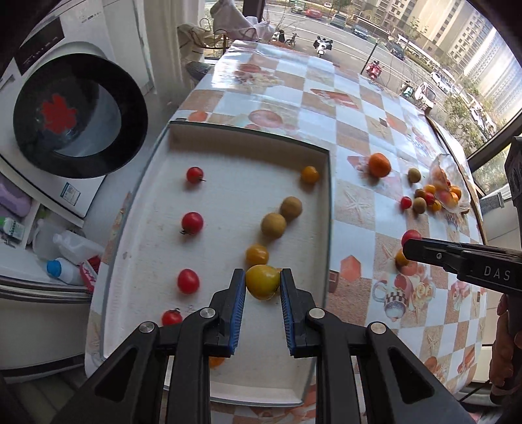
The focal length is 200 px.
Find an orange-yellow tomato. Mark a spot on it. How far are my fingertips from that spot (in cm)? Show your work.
Where the fingertips would meet: at (262, 275), depth ≈ 13.1 cm
Orange-yellow tomato: at (257, 254), depth ≈ 18.9 cm
Forward = object depth − fingertip depth = 18.9 − 13.1 = 5.8 cm
Right of the fingertips ≈ -0.5 cm
Down from the fingertips ≈ -0.5 cm
Straight-line distance = √(forward² + right² + down²) = √(5.8² + (-0.5)² + (-0.5)²) = 5.8 cm
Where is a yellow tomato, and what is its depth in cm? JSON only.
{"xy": [263, 281], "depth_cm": 11.4}
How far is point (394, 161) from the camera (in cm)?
29.7
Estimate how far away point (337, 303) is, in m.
0.207
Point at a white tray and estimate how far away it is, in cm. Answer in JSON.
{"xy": [228, 137], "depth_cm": 23.5}
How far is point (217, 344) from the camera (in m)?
0.062
